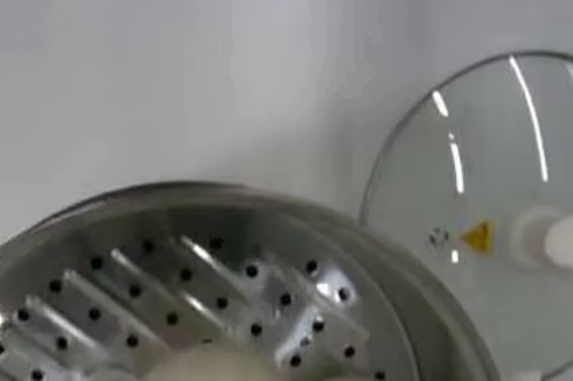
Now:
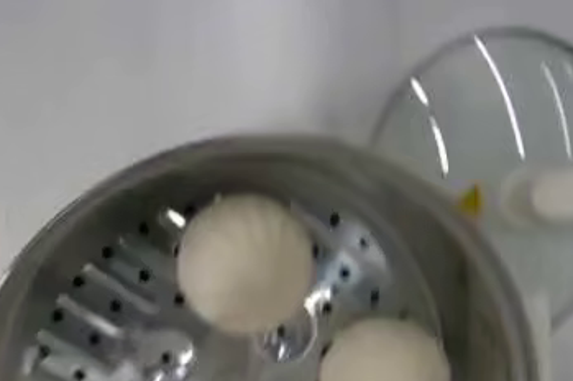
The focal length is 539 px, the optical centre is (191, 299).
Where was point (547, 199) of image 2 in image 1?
[560, 249]
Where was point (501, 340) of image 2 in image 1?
out of view
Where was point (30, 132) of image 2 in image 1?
[6, 131]
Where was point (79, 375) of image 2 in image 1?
out of view
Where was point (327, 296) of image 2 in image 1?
[296, 348]
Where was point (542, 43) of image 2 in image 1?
out of view
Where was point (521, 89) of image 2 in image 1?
[549, 118]
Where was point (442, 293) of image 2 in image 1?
[424, 357]
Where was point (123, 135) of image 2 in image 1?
[106, 140]
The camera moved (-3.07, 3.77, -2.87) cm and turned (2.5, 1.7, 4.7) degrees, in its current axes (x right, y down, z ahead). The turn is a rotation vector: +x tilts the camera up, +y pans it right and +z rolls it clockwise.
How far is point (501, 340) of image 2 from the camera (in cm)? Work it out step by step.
In image 1: out of view, so can't triangulate
Estimated depth ≈ 28.6 cm
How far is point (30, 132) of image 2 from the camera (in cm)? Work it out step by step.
In image 1: (6, 131)
Lens distortion: small
Corrected for the turn = (6, 131) rotated by (-2.5, -1.7, -4.7) degrees = (-22, 171)
Shift in x = -22 − 30 = -52 px
Pixels from centre = -22 − 191 = -213 px
Depth = (focal length × move right − pixels from centre × move ahead) ÷ shift = (539 × (-3.07) − (-213) × (-2.87)) ÷ (-52) = (-1654.73 − 611.31) ÷ (-52) = -2266.04 ÷ (-52) = 43.6 cm
